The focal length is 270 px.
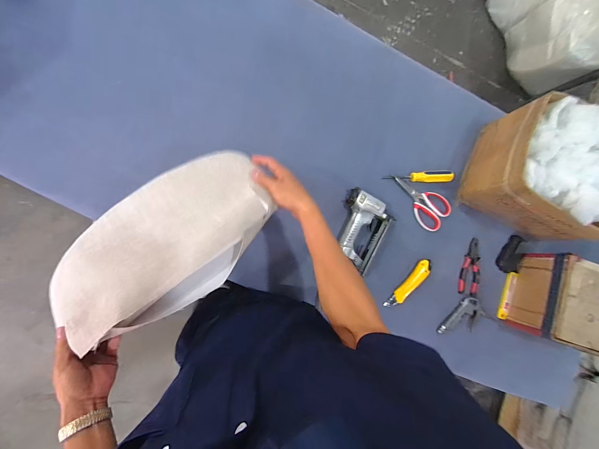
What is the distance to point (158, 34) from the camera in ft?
2.40

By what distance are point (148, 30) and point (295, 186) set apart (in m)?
0.65

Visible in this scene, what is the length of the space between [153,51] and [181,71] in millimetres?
80

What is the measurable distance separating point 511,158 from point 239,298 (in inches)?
26.95

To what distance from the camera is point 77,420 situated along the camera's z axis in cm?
39.6

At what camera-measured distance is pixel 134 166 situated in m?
0.70

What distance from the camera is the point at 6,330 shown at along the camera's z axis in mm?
1277

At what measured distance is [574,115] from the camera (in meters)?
0.59

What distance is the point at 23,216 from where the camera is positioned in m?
1.21

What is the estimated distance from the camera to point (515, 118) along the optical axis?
66.4cm

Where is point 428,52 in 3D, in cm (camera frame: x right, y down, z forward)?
(80.5, -107.2, 167.0)

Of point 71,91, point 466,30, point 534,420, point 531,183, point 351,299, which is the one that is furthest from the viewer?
point 466,30

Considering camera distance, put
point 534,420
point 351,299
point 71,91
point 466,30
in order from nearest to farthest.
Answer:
point 351,299 → point 71,91 → point 534,420 → point 466,30

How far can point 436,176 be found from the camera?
0.72 metres

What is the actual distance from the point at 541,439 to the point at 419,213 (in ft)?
4.65

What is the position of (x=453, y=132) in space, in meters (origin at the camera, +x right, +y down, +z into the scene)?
(0.433, -0.258, 0.752)

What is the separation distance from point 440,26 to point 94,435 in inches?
92.00

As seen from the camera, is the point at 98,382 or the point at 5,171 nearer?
the point at 98,382

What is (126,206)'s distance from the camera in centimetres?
51.3

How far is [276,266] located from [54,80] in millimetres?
690

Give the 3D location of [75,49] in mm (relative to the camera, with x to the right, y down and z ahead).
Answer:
(-541, -423, 648)

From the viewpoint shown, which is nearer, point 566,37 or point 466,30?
point 566,37

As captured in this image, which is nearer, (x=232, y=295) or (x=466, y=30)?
(x=232, y=295)
